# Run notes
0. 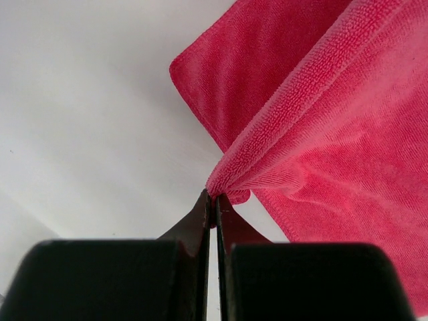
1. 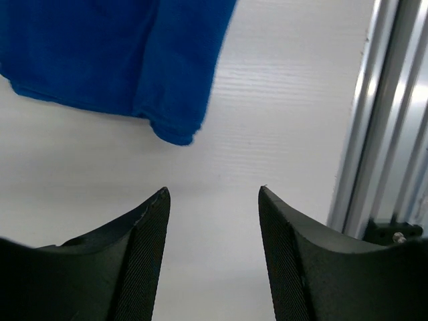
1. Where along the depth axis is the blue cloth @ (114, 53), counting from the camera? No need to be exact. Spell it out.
Eight inches.
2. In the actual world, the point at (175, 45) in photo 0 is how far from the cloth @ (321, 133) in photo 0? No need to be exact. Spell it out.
Five inches.
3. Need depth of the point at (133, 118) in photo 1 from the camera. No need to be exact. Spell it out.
Nine inches.
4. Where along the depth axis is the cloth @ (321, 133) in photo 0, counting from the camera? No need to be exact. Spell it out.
Seven inches.
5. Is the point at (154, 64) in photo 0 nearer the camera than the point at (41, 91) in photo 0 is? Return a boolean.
True
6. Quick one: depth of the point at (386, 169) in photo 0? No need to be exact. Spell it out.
Seven inches.
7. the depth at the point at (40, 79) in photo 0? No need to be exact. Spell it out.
Ten inches.
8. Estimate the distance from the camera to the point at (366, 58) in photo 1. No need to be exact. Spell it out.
Ten inches.
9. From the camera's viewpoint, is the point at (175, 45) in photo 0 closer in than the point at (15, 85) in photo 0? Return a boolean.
True
